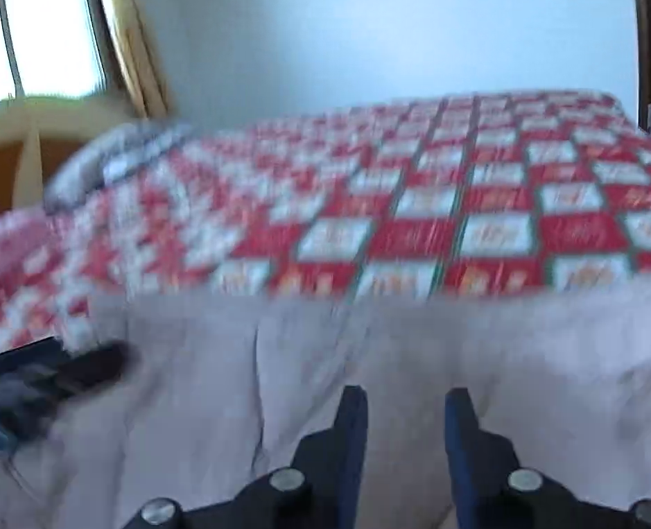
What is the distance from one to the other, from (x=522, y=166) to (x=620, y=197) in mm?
191

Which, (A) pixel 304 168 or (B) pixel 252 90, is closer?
(A) pixel 304 168

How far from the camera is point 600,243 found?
0.397m

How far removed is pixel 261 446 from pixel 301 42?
2406mm

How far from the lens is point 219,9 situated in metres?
2.241

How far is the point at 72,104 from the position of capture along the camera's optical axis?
5.215 ft

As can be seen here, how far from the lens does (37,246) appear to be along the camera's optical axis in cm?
99.0

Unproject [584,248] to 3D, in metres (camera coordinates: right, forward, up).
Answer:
(0.276, 0.399, 0.021)

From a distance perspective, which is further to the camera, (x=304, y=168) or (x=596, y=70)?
(x=596, y=70)

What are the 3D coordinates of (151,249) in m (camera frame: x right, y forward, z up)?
(-0.318, 0.731, 0.030)

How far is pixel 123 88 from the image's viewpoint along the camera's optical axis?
1958 millimetres

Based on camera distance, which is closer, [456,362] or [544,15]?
[456,362]

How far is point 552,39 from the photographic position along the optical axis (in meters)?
1.761

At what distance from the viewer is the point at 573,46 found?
173.9 centimetres

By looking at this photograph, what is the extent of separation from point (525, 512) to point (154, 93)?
2.324 meters

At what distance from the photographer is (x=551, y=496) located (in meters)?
0.062

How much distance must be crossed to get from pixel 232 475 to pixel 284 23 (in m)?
2.480

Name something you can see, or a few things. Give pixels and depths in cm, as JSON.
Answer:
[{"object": "red patchwork quilt", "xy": [481, 234], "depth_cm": 47.9}]
